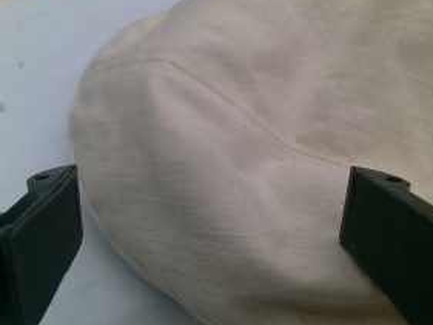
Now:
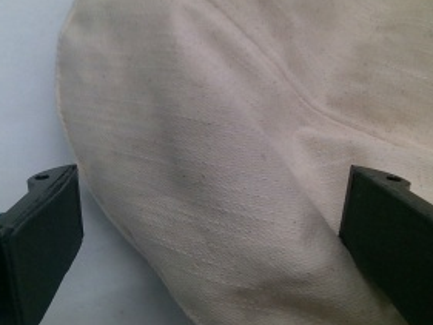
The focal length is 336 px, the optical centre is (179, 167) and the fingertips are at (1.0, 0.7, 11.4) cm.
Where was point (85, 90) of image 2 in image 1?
[93, 152]
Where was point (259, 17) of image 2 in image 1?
[224, 77]
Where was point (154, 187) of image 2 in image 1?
[156, 222]
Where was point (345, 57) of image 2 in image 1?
[307, 102]
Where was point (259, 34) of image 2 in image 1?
[226, 90]
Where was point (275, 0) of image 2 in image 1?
[235, 62]
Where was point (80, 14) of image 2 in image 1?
[84, 93]
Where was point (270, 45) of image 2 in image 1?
[237, 97]
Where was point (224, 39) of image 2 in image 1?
[194, 95]
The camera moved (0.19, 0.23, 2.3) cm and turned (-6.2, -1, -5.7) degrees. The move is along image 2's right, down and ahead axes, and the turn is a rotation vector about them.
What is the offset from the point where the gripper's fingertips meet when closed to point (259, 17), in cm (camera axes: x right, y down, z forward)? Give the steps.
In image 1: (224, 77)
Lens distortion: small
With the camera's turn undone = (224, 77) rotated by (6.2, 1, 5.7) degrees = (243, 42)
Parallax in y = 42 - 17 = 25 px
Pixels from centre = 42 - 167 = -125 px
Depth = (focal length × move down - pixels from centre × move ahead) / parallax = (336 × 0.23 - (-125) × 2.3) / 25 = (77.28 - (-287.5)) / 25 = 364.78 / 25 = 14.6 cm
Right of the camera = (x - centre x) × depth / focal length = (259 - 179) × 14.6 / 336 = 3.5 cm
Down from the camera = (y - centre y) × depth / focal length = (17 - 167) × 14.6 / 336 = -6.5 cm
Offset = (right, down, depth) - fingertips = (3.5, -6.5, 14.6) - (1.0, 0.7, 11.4) = (2.5, -7.2, 3.2) cm
Between the fingers? no
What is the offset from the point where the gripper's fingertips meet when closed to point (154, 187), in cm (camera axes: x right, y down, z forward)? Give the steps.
In image 1: (156, 222)
Lens distortion: small
With the camera's turn undone = (156, 222) rotated by (6.2, 1, 5.7) degrees = (159, 183)
Parallax in x = 159 - 154 = 5 px, too small to triangulate
Estimated depth ≈ 9.0 cm
Right of the camera = (x - centre x) × depth / focal length = (154 - 179) × 9.0 / 336 = -0.7 cm
Down from the camera = (y - centre y) × depth / focal length = (187 - 167) × 9.0 / 336 = 0.5 cm
Offset = (right, down, depth) - fingertips = (-0.7, 0.5, 9.0) - (1.0, 0.7, 11.4) = (-1.7, -0.2, -2.4) cm
Between the fingers? yes
